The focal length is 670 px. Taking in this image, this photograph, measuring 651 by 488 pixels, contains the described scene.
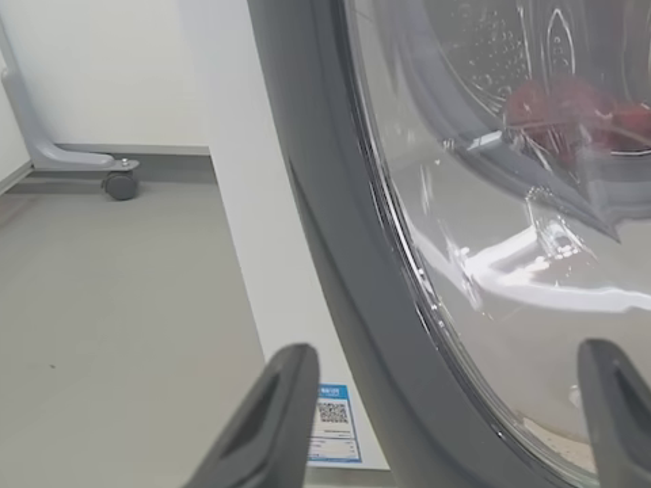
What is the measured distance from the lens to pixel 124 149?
3.856 ft

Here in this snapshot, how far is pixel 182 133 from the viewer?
1.120 m

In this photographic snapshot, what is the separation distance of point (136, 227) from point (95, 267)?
0.106 m

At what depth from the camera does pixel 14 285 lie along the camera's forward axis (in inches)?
39.08

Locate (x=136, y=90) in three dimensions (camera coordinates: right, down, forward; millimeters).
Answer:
(-292, -240, 1100)

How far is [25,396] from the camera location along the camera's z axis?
0.793m

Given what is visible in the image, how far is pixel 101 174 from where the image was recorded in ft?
3.876

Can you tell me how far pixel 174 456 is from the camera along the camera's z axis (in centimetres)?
68.0

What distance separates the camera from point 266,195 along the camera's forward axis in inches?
18.11

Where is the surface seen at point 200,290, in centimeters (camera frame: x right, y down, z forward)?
(-16.2, 6.5, 91.5)

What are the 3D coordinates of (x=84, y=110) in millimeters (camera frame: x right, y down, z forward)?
(-385, -215, 1150)

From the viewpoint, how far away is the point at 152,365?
0.805 meters

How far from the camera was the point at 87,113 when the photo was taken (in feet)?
3.777
